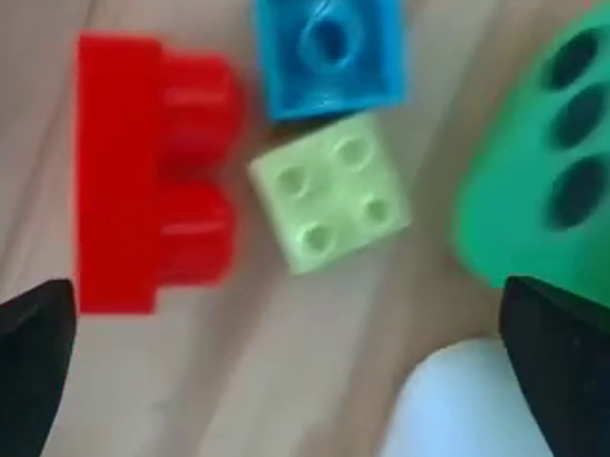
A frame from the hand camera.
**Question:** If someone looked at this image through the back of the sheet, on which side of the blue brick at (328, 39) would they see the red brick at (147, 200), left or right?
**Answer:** right

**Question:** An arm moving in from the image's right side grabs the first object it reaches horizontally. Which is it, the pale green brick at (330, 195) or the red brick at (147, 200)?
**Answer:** the pale green brick

